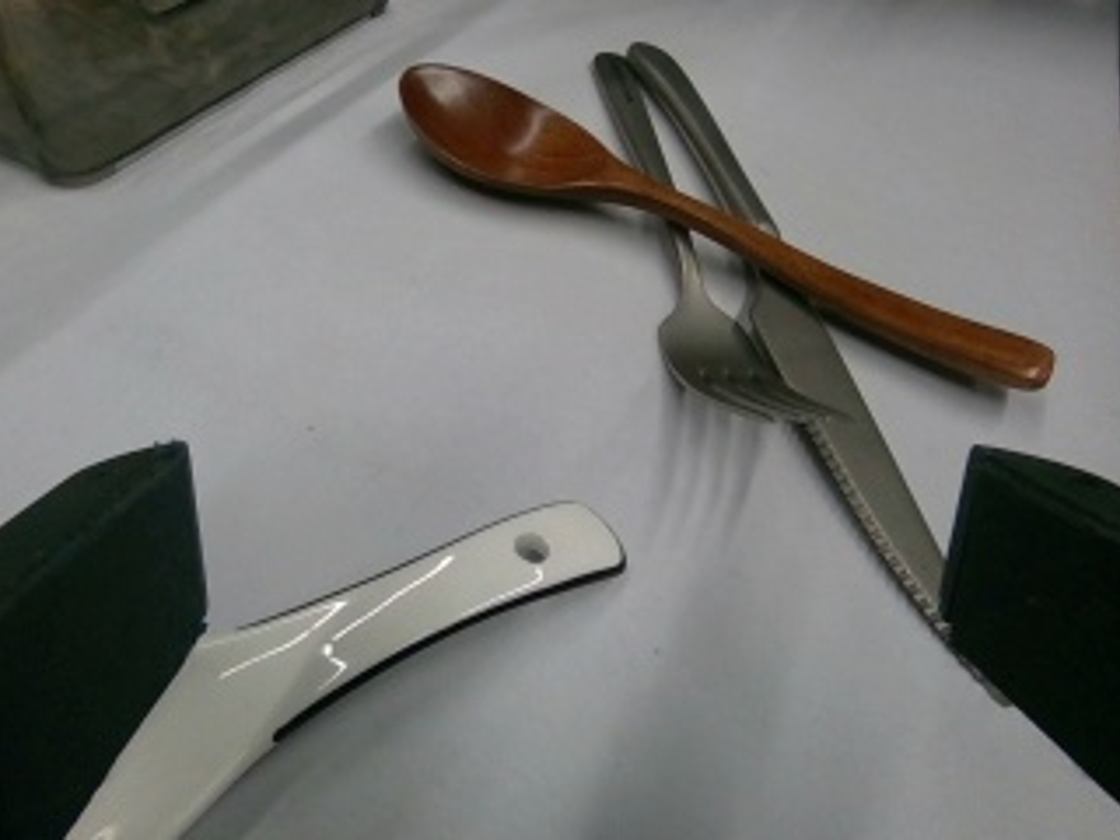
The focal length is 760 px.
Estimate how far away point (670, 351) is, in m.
0.179
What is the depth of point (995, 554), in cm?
7.7
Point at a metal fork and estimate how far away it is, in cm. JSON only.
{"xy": [719, 365], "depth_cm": 17.6}
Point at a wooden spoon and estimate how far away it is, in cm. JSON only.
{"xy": [512, 145], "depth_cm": 21.0}
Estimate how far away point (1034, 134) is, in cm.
27.0
